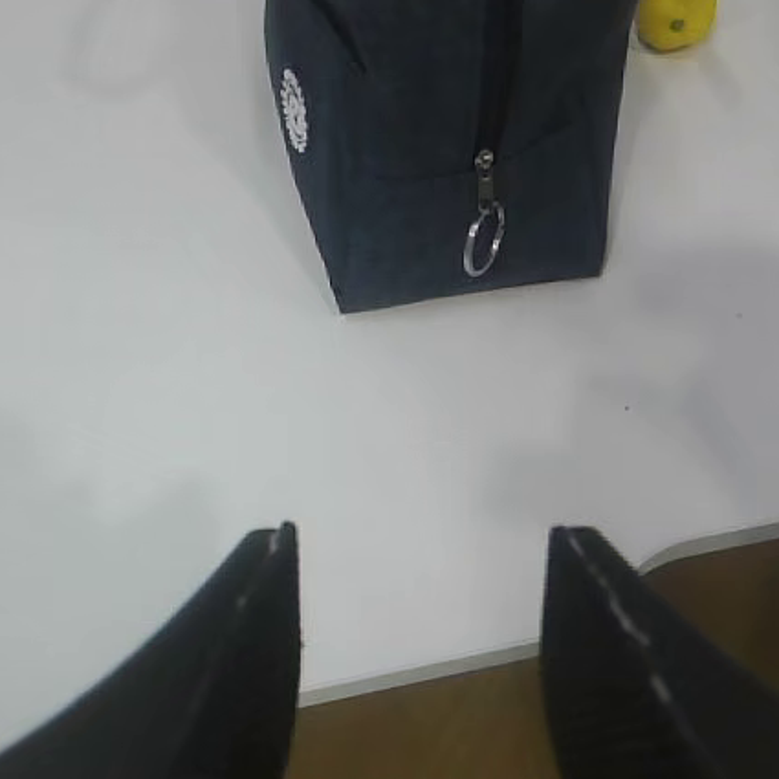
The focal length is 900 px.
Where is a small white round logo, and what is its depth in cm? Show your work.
Position in the image: (292, 92)
Endpoints: (288, 68), (301, 153)
Apparent span = √((301 - 288)² + (153 - 68)²) = 86 px
Physical span ≈ 3.7 cm
Depth = focal length × physical span / apparent span = 900 × 3.7 / 86 = 38.7 cm
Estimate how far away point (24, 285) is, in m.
0.44
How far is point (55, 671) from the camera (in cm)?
36.1
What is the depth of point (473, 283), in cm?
42.1
